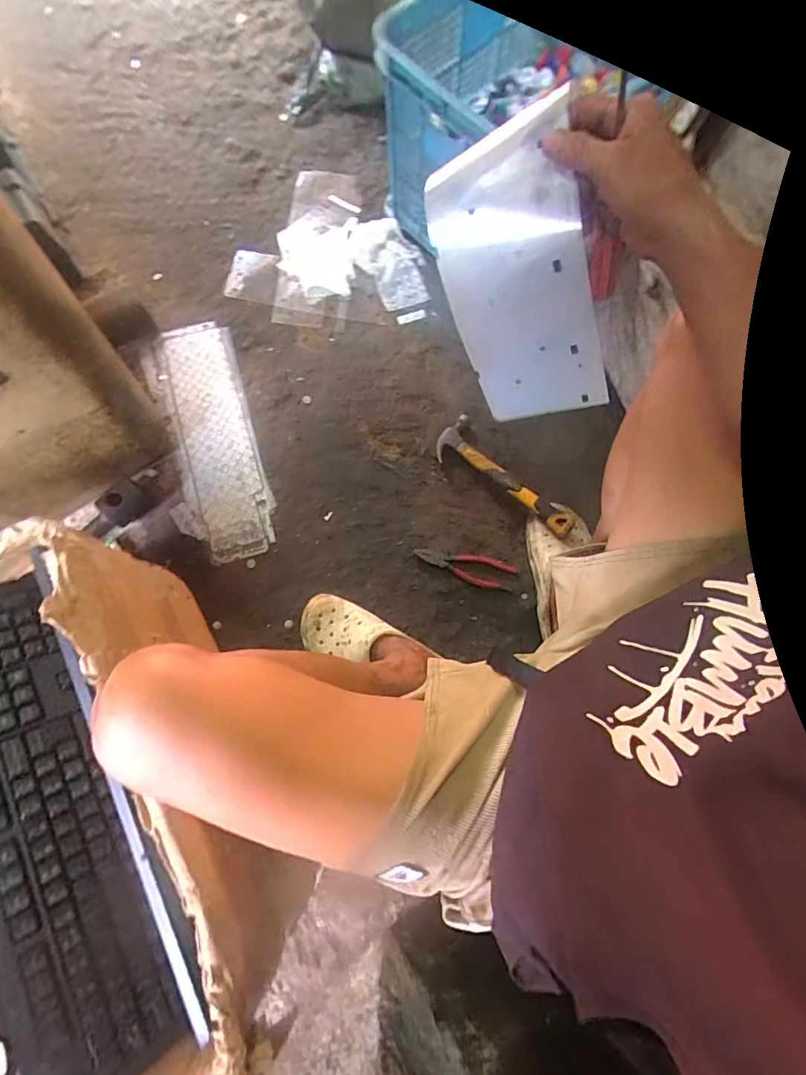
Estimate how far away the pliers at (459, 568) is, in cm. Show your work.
Opposite edges: (417, 549), (512, 576)
Real size across the view: about 16.8 cm
Apparent size = sqrt((512 - 417)^2 + (576 - 549)^2) = 99 px
Focal length: about 490 px
Depth = focal length * real size / apparent size = 490 * 16.8 / 99 = 83.2 cm
